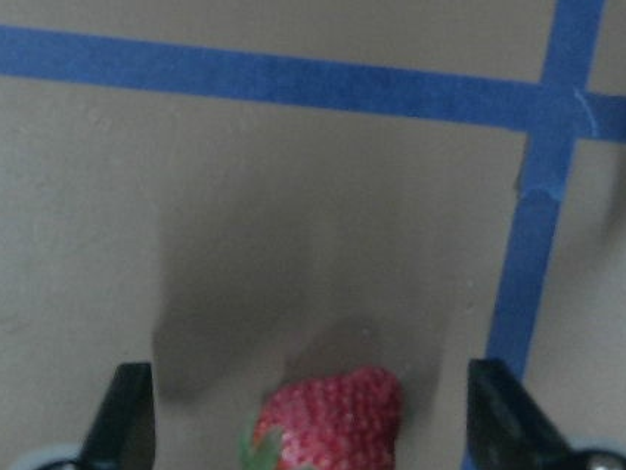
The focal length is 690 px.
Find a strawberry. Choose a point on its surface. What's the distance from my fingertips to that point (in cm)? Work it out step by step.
Where the fingertips would meet: at (308, 391), depth ≈ 16.0 cm
Strawberry: at (321, 438), depth ≈ 13.2 cm
Ahead = object depth - fingertip depth = 13.2 - 16.0 = -2.8 cm
Right of the fingertips ≈ 0.0 cm
Down from the fingertips ≈ -0.1 cm
Straight-line distance = sqrt(ahead^2 + right^2 + down^2) = sqrt((-2.8)^2 + 0.0^2 + (-0.1)^2) = 2.8 cm
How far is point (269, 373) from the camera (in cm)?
15.6
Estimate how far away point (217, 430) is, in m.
0.159
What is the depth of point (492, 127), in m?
0.144
